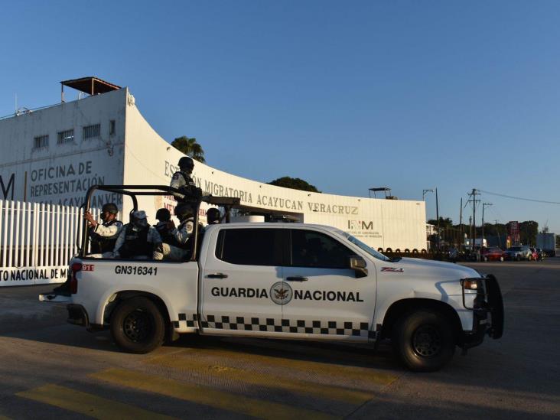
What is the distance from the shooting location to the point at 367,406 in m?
4.54

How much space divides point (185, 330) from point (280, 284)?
1.44 meters

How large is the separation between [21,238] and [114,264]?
9.46 m

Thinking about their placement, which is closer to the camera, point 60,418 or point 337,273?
point 60,418

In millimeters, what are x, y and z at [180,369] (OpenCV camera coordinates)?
(-1214, 1935, 5750)

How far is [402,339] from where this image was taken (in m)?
5.64

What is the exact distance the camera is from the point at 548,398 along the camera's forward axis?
4852 millimetres

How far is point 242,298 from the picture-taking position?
6.00 meters

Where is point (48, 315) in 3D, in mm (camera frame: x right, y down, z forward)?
(-4714, 2151, 9633)

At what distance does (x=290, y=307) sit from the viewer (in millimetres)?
5867

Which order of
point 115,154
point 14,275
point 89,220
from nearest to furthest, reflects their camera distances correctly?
point 89,220
point 14,275
point 115,154

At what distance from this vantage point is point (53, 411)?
170 inches

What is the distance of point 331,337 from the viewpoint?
5781 millimetres

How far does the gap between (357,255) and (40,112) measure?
66.5 ft

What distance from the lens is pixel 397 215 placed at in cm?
4338

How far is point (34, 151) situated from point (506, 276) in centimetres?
2286

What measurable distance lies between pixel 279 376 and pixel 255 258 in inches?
58.0

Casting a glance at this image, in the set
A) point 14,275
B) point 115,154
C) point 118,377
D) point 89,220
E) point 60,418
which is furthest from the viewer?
point 115,154

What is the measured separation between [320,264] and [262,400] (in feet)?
6.17

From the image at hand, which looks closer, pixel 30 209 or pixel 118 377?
pixel 118 377

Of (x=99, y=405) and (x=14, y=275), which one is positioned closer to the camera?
(x=99, y=405)

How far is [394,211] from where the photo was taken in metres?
43.2

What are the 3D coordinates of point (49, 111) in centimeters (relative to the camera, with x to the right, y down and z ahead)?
(-1037, -443, 2125)
